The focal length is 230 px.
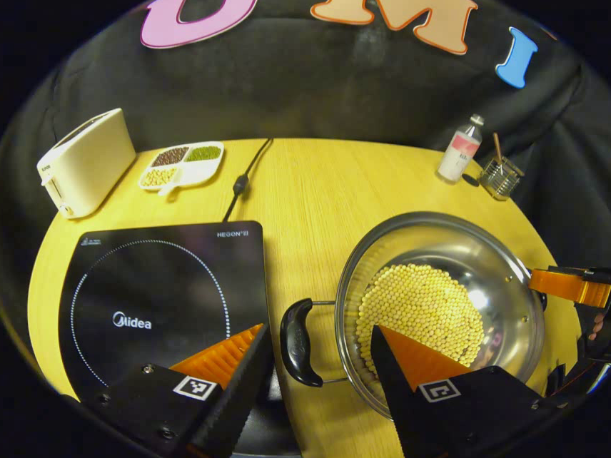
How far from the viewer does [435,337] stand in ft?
0.647

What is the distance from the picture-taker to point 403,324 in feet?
0.687

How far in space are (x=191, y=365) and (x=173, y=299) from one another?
0.378 feet

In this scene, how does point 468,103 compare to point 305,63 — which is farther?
point 468,103

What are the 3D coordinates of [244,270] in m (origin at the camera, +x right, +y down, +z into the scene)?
(-0.059, 0.044, 0.211)

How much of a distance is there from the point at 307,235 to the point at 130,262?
0.748 ft

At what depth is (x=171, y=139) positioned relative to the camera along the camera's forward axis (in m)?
0.424

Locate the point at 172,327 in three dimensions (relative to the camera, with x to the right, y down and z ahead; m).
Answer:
(-0.121, 0.096, 0.161)

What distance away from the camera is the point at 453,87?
342mm

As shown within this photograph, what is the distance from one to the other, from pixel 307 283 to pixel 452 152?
0.407 meters

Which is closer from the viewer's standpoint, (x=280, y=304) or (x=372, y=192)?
(x=280, y=304)

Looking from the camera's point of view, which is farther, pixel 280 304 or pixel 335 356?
pixel 280 304

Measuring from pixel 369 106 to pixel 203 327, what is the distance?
1.735ft

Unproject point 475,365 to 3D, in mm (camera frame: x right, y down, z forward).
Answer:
(196, 183, 165)

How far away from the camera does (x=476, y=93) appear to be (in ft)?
1.136

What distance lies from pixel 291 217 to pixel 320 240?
59 mm

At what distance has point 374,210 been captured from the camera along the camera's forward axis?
1.147 feet

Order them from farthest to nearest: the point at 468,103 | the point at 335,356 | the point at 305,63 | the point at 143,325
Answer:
the point at 468,103 > the point at 305,63 > the point at 335,356 > the point at 143,325

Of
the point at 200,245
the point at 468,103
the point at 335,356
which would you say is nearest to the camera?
the point at 335,356

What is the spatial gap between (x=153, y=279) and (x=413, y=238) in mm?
283

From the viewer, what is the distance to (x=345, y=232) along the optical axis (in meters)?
0.314

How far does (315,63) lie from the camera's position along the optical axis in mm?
326

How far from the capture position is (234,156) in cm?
42.2
